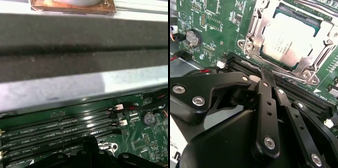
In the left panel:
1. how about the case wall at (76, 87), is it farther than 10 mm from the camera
Yep.
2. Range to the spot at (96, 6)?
About 256 mm.
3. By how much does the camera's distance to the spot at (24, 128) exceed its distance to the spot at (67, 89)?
About 126 mm.
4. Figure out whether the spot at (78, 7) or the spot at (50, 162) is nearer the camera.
The spot at (50, 162).
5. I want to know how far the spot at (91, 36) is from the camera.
About 31 mm.
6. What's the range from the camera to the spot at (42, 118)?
About 164 mm.
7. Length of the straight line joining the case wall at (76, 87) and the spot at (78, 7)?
About 254 mm.
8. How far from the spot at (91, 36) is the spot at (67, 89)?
About 13 mm.
